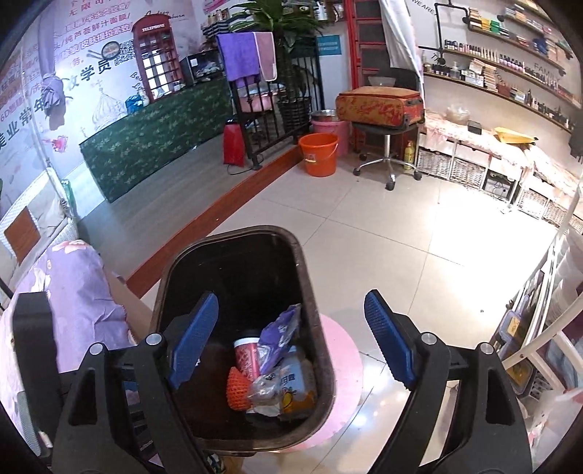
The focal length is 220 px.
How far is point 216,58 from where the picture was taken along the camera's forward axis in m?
2.111

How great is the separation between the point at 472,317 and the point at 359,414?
594 mm

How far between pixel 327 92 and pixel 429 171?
4.000 feet

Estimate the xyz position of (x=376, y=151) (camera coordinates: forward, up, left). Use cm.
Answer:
(171.3, 71.9, -69.8)

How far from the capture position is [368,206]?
4.206ft

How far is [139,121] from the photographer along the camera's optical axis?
1689 mm

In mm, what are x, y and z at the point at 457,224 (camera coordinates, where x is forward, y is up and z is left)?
(1059, 72, -952)

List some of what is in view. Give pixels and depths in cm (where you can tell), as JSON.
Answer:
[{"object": "cup", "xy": [248, 357], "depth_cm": 40.1}, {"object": "wrapper", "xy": [281, 332]}, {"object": "orange plastic bucket", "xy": [319, 153], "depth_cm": 148.0}, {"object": "bin", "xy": [175, 270], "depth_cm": 30.9}, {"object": "orange label", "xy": [297, 387], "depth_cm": 29.9}, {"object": "orange mesh ball", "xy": [237, 390]}]

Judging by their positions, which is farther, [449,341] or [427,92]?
[427,92]

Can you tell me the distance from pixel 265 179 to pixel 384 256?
1014mm

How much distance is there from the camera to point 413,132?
1364 millimetres

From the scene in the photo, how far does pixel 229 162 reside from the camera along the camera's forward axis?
5.590 feet

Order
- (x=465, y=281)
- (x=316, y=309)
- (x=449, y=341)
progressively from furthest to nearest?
(x=465, y=281) > (x=449, y=341) > (x=316, y=309)

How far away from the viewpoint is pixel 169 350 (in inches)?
2.78

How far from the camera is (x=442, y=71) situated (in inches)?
40.87

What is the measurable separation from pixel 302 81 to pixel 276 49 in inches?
24.60

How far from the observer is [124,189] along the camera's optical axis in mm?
1827

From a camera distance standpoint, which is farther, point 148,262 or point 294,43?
point 294,43
